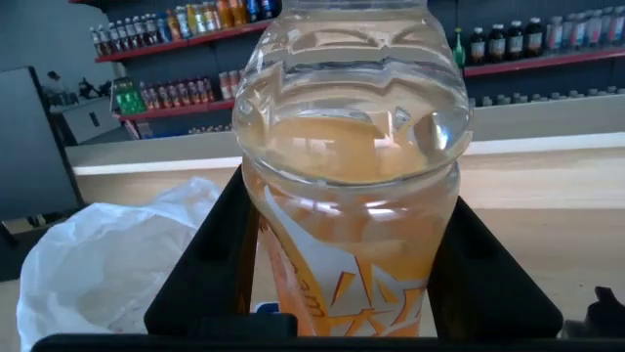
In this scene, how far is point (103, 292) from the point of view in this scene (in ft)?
1.765

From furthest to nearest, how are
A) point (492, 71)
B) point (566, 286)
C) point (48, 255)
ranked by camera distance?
point (492, 71) → point (48, 255) → point (566, 286)

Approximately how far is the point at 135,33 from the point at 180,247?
1874 millimetres

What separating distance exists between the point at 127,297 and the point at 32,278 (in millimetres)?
136

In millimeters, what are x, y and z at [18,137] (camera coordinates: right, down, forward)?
(-583, -72, 635)

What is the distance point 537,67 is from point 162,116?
84.04 inches

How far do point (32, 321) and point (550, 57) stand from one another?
75.30 inches

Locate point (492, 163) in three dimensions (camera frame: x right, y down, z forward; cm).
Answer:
(28.3, -1.6, 50.3)

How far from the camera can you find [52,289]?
456mm

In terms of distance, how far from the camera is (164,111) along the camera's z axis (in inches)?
80.09

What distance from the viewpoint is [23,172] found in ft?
2.135

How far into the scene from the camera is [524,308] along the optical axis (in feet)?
0.221

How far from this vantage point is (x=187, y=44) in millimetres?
1912

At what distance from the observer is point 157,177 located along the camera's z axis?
741 millimetres

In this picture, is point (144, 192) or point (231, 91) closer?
point (144, 192)

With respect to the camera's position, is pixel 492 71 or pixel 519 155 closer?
pixel 519 155

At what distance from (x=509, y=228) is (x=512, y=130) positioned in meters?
0.169

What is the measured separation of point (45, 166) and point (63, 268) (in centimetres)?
28.2

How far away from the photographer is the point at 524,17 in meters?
1.578

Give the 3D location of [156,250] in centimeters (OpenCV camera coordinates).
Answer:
(-29.6, 14.7, 61.2)

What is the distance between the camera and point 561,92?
1.550 meters

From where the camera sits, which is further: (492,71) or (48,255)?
(492,71)

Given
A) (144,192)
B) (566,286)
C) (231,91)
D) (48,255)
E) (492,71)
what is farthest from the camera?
(231,91)
